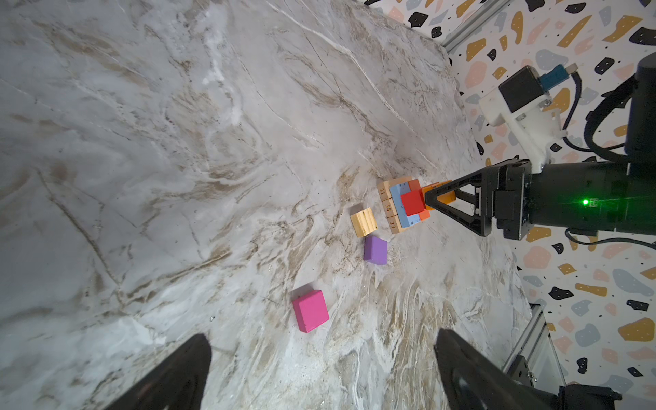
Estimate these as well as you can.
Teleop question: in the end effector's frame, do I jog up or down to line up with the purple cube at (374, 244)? Down.
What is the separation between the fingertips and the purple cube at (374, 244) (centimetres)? Approx. 22.5 cm.
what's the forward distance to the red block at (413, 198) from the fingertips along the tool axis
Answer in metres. Approx. 0.236 m.
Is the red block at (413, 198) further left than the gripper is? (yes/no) No.
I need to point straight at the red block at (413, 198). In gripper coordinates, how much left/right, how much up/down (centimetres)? Right 12.6 cm, down 3.9 cm.
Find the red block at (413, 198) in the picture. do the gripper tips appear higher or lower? Lower.
